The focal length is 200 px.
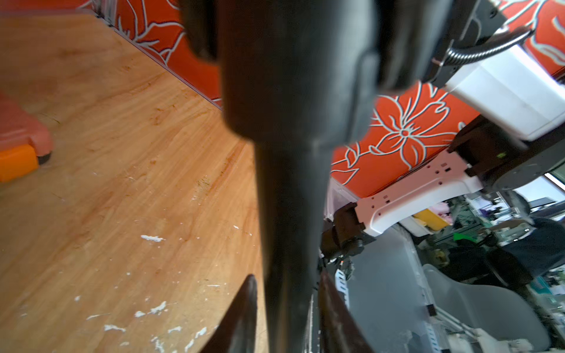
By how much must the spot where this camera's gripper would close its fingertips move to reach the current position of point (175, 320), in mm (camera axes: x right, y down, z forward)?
(-148, 136, 169)

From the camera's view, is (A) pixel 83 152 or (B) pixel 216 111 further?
(B) pixel 216 111

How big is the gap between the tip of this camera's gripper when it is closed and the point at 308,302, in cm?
2.7

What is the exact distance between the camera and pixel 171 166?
0.387 meters

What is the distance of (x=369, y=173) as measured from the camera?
73.3 centimetres

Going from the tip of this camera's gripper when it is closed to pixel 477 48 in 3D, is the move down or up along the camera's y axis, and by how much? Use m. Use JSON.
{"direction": "up", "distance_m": 0.138}

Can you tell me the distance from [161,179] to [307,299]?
1.230 ft

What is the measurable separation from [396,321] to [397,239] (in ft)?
1.124

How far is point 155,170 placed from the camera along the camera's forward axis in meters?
0.363

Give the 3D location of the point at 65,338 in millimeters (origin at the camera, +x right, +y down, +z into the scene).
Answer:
(-228, 163, 205)

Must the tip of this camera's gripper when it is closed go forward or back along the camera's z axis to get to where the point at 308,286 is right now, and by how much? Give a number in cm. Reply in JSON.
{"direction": "back", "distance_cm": 3.2}

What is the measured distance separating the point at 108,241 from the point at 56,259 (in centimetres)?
4.7

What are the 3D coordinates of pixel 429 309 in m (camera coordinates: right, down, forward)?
(0.477, 0.433, 0.656)

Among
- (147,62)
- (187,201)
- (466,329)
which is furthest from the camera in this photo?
(466,329)

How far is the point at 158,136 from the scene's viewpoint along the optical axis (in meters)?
0.406

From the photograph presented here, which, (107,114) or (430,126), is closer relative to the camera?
(107,114)

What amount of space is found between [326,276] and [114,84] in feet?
1.759

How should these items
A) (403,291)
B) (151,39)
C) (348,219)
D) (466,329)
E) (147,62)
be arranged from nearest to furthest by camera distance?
(348,219), (147,62), (151,39), (403,291), (466,329)

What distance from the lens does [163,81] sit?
0.501 metres

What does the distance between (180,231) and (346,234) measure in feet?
1.030

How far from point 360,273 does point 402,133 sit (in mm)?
417

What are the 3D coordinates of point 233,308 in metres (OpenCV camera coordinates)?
(-0.019, 0.047, 0.072)

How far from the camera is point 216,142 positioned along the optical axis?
0.497 m

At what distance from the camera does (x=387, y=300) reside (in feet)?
1.818

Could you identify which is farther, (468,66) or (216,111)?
(216,111)

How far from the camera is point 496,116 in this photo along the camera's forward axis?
20.4cm

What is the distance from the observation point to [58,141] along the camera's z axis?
29.7 centimetres
